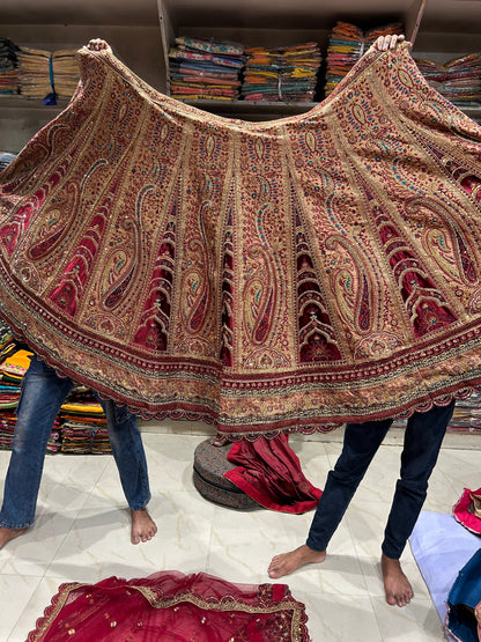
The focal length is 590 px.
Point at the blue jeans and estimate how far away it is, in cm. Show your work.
Location: (405, 487)
Edge pixels: (315, 550), (453, 401)
Apparent span = √((453 - 315)² + (550 - 401)²) = 203 px
Real span ≈ 66.3 cm
Distance from the camera = focal length × real span / apparent span = 590 × 66.3 / 203 = 192.7 cm
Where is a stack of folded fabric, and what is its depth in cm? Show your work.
Location: (281, 73)
Edge pixels: (243, 82), (319, 65)
Apparent span = √((319 - 243)² + (82 - 65)²) = 78 px
Real span ≈ 35.7 cm
Distance from the camera = focal length × real span / apparent span = 590 × 35.7 / 78 = 270.0 cm
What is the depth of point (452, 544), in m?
2.271
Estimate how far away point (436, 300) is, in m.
1.621
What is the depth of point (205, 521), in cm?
236.0
